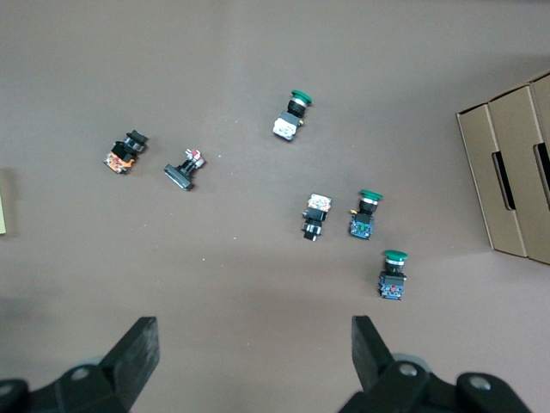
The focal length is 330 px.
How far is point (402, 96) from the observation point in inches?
21.70

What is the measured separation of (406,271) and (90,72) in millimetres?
648

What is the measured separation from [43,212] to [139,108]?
258 mm

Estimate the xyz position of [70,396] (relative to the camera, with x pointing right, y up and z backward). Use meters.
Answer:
(-0.060, -0.054, -0.095)

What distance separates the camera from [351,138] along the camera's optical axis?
22.03 inches

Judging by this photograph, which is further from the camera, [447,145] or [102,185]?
[102,185]

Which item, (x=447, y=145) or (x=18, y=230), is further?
(x=18, y=230)

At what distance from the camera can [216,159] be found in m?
0.574

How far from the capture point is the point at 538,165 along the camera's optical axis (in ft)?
1.331

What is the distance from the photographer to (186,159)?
0.577 m

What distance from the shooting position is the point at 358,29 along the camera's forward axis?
1.806 ft

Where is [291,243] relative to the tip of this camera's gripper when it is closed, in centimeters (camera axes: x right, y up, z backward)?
(3.6, -0.2, -41.0)

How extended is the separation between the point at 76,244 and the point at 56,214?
0.066 metres

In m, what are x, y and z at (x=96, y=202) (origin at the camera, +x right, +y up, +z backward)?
(-0.322, 0.009, -0.590)

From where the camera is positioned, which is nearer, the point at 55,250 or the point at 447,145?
the point at 447,145

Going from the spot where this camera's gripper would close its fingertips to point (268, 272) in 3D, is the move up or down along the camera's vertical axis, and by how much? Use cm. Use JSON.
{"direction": "down", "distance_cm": 5.2}

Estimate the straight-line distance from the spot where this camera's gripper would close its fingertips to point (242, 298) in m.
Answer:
0.435

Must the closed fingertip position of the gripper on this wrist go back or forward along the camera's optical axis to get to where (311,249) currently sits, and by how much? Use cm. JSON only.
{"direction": "forward", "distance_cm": 40.9}

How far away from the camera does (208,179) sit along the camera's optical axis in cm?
57.7

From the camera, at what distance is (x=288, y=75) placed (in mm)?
560

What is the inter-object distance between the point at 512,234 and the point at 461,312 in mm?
161

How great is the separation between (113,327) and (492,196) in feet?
2.232

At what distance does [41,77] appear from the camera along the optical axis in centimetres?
58.5

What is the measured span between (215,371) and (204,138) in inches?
16.29

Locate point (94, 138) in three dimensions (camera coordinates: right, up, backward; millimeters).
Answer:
(-323, 122, -585)
